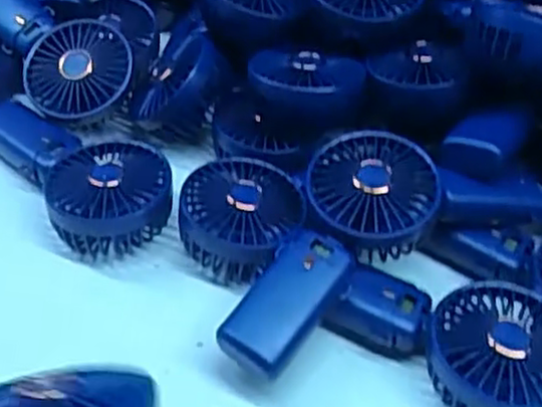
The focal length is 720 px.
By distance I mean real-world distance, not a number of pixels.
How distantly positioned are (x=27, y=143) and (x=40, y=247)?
0.085 m

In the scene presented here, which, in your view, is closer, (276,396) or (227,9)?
(276,396)

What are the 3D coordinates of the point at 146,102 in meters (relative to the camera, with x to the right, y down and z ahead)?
(-0.100, -0.081, 0.567)

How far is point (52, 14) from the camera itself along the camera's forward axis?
23.42 inches

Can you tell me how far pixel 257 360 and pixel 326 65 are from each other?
222 millimetres

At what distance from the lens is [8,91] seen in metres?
0.584

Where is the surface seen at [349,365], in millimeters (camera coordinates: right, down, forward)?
(48, 97, 473)

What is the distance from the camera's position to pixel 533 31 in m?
0.463

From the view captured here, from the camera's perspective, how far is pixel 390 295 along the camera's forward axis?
46.9 centimetres

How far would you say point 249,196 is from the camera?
0.498 metres

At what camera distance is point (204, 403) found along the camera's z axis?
0.445 m

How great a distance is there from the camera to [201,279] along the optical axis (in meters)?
0.504

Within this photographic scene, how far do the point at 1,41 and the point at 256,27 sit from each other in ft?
0.737

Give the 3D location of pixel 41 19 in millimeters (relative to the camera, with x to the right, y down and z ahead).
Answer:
(-193, -154, 584)

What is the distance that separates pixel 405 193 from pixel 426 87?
0.088m

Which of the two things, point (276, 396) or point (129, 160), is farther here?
point (129, 160)

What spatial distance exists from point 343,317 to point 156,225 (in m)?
0.146

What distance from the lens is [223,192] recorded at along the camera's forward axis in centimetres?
50.5

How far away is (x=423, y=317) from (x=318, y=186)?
10.5 centimetres

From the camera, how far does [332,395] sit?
456 millimetres
